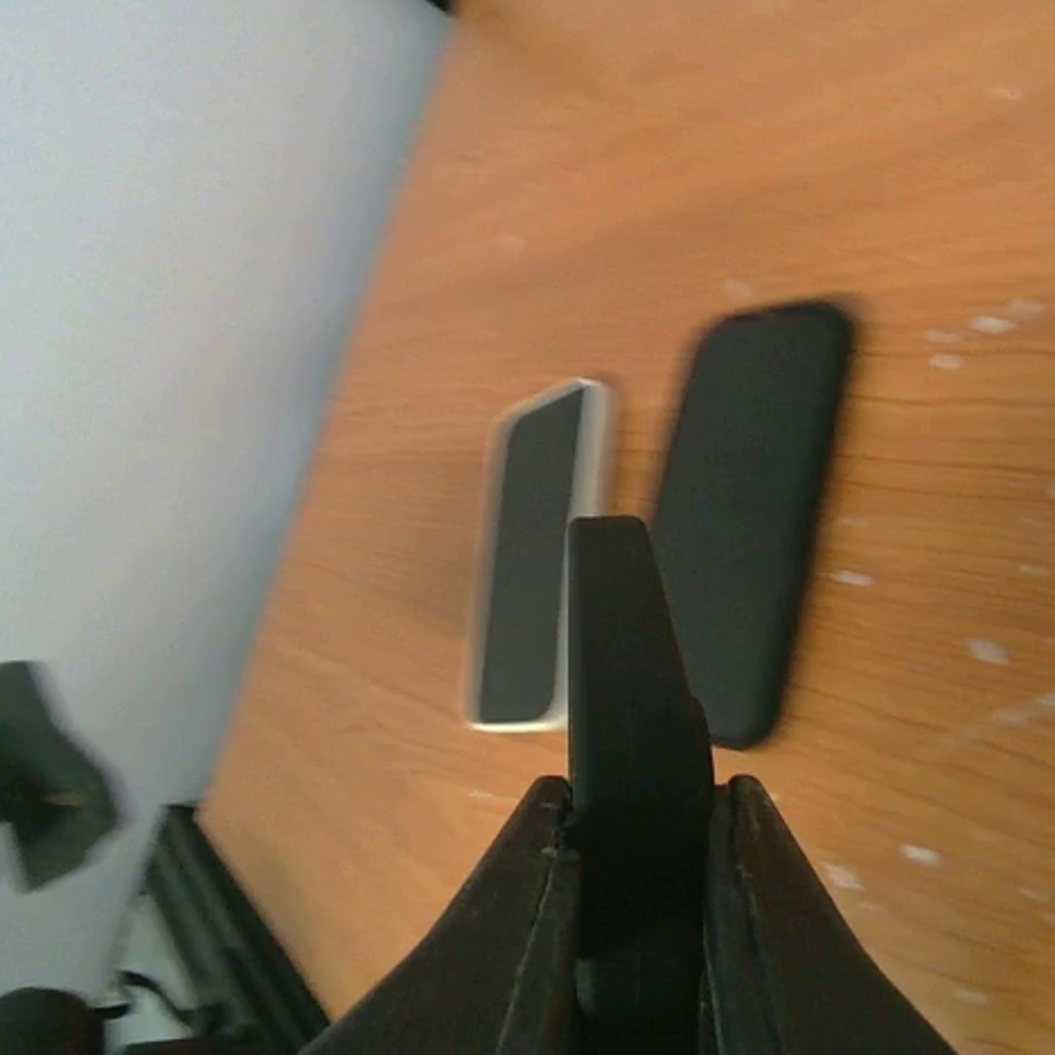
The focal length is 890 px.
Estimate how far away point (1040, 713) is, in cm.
21.4
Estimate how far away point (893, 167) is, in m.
0.298
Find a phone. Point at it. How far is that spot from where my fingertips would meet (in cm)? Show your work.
Where the fingertips would meet: pixel (648, 810), depth ≈ 9.6 cm
Phone: pixel (553, 440), depth ≈ 38.8 cm
Forward = object depth - fingertip depth = 38.8 - 9.6 = 29.2 cm
Right of the fingertips ≈ -3.7 cm
Down from the fingertips ≈ -6.3 cm
Total distance = √(forward² + right² + down²) = √(29.2² + (-3.7)² + (-6.3)²) = 30.1 cm
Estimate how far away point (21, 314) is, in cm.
61.0
